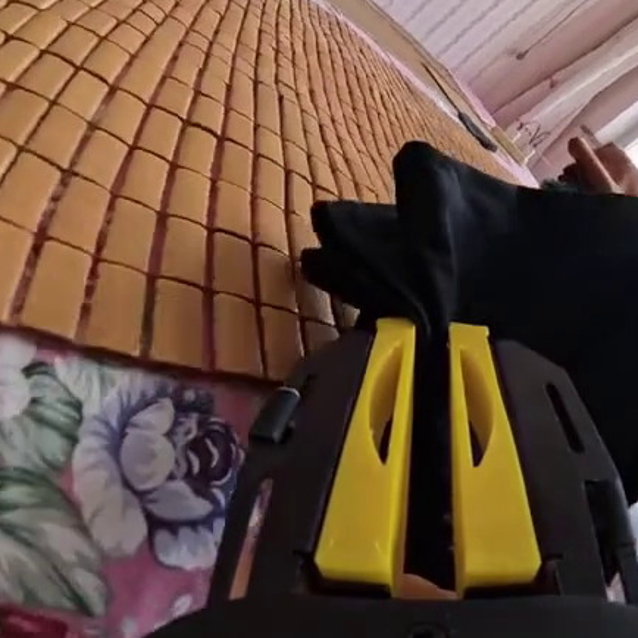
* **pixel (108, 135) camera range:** 21.8 centimeters
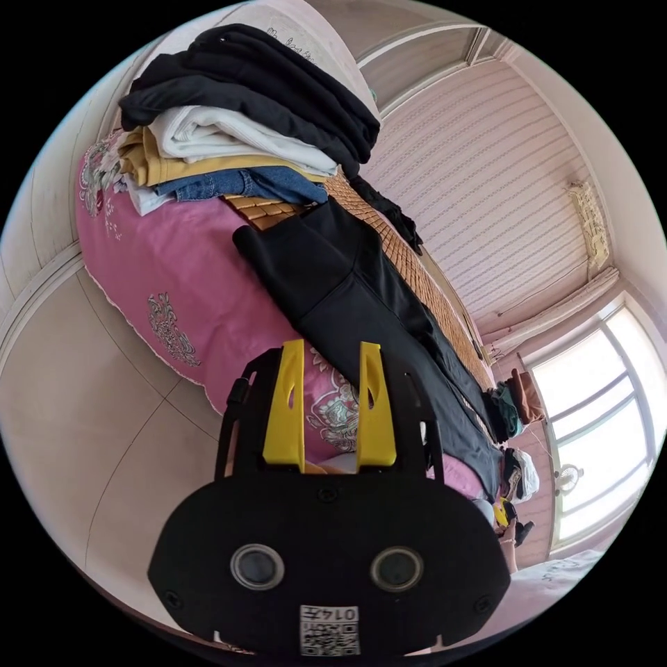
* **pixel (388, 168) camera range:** 157.8 centimeters
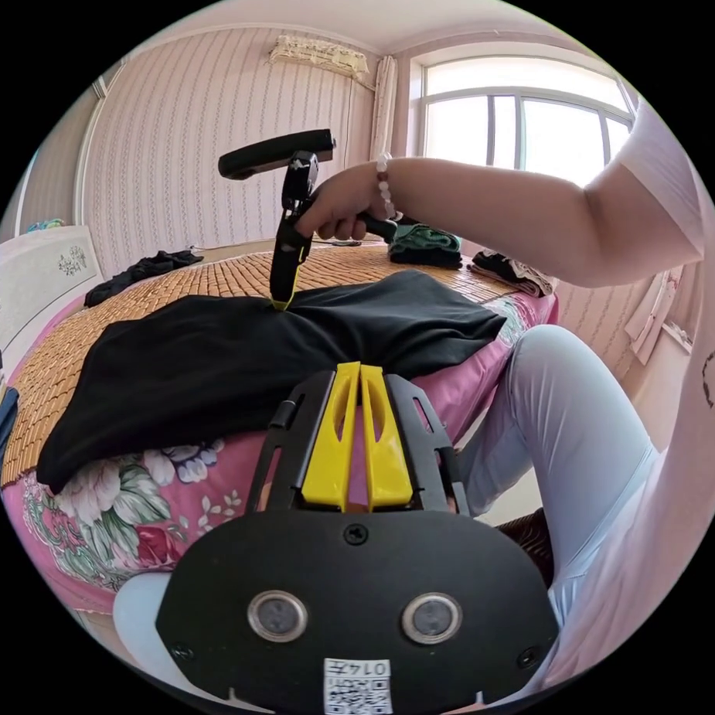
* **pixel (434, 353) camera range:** 24.6 centimeters
